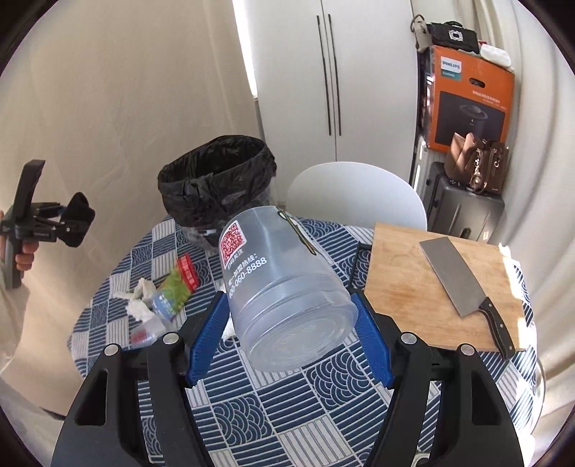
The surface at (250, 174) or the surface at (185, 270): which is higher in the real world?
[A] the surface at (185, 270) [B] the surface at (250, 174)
[B]
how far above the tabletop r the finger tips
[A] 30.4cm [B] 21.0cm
[B]
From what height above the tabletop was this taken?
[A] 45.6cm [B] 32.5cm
[B]
